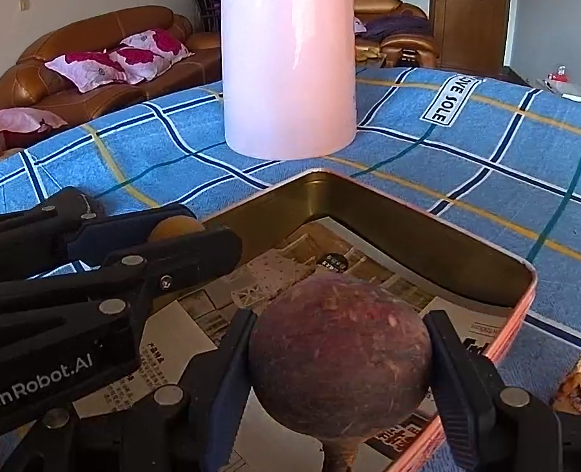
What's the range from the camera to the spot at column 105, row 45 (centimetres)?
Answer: roughly 232.4 centimetres
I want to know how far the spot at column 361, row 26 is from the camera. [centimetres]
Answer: roughly 307.0 centimetres
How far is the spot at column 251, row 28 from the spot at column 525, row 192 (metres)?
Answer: roughly 0.274 metres
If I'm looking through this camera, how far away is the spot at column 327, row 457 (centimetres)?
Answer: roughly 9.6 centimetres
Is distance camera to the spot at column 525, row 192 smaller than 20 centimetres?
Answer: no
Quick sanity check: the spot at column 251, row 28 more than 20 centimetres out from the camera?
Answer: yes
